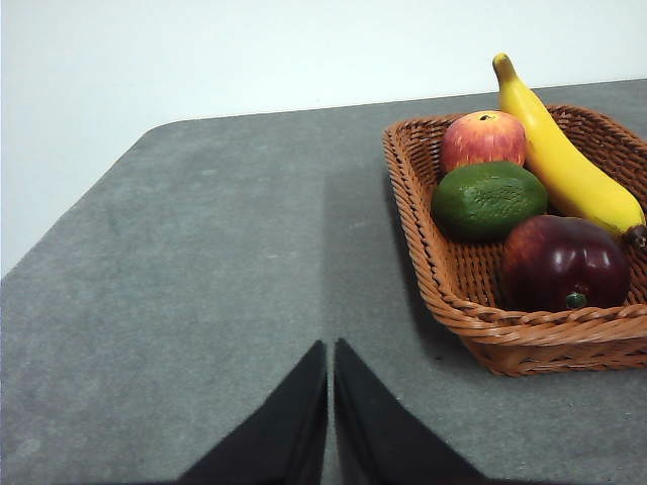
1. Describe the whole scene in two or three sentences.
A brown wicker basket sits on the right side of a dark grey tabletop, holding a banana, a red-orange apple, a dark green avocado-like fruit and a dark reddish-purple fruit. The rest of the tabletop is bare, with a plain pale background behind it. The black tips of a gripper poke in at the bottom of the view.
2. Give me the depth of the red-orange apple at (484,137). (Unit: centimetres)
Roughly 36 cm
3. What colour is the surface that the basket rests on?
Dark grey
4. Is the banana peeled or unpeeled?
Unpeeled
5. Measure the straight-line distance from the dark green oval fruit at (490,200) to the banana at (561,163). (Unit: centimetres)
Roughly 9 cm
